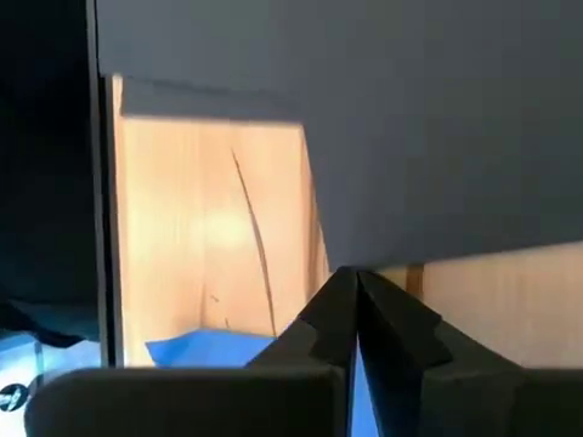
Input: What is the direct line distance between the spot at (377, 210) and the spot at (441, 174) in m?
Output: 0.019 metres
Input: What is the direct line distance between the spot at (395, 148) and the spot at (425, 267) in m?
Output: 0.031 metres
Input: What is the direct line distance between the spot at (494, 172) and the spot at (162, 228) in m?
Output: 0.122 metres
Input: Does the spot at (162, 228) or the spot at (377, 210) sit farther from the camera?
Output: The spot at (162, 228)
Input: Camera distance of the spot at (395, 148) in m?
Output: 0.100 metres
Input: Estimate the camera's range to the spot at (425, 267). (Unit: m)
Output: 0.096 metres
